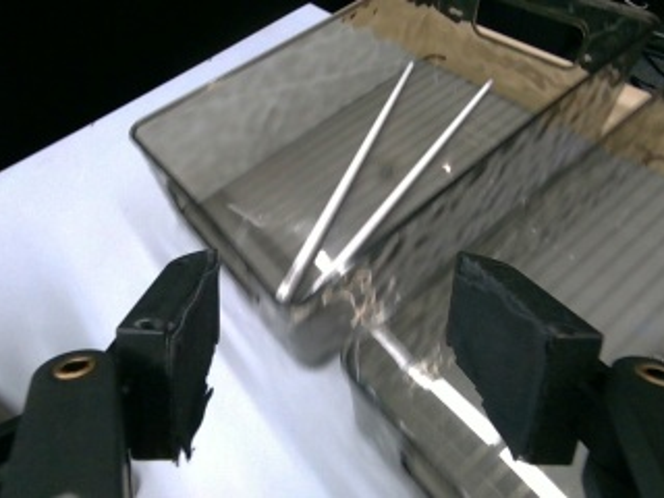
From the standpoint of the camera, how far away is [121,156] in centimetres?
35.1

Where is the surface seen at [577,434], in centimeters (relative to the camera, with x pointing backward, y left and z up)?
(-7.5, -3.9, -2.9)

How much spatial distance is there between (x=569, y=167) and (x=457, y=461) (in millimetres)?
139

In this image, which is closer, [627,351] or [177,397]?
[177,397]

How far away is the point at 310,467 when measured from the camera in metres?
0.210

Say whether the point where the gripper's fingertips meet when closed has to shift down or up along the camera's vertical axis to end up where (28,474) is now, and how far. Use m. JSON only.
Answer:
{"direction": "down", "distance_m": 0.017}

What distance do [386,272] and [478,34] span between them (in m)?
0.245

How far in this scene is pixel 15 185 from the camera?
0.344 meters

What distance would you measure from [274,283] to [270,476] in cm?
10.6

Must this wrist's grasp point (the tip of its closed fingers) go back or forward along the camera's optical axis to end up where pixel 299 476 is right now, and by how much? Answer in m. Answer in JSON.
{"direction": "forward", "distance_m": 0.096}

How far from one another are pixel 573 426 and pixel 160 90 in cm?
41.8

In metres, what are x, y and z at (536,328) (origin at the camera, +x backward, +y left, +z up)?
(-0.073, -0.032, -0.012)

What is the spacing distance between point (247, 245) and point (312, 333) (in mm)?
104

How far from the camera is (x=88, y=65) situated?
1.535 feet

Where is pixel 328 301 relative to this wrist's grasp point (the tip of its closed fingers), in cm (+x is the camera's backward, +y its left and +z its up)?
(-7.1, 0.0, -1.5)

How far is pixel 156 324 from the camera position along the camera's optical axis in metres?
0.066

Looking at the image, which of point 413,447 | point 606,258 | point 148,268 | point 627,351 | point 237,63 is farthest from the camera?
point 237,63

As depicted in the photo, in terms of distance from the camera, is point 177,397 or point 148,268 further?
point 148,268

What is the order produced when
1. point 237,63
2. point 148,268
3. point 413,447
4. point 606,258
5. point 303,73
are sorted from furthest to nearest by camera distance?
point 237,63 > point 303,73 > point 148,268 > point 606,258 > point 413,447

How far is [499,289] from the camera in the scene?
3.34 inches

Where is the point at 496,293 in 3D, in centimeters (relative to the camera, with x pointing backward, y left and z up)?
(-8.5, -3.0, -0.8)

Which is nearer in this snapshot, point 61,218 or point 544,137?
point 544,137

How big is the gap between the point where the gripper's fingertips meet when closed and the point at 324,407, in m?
0.134

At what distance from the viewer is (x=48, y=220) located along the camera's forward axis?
31.7 cm

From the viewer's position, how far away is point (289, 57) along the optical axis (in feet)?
0.968

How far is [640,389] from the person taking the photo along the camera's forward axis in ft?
0.215

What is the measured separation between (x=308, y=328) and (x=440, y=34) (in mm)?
288
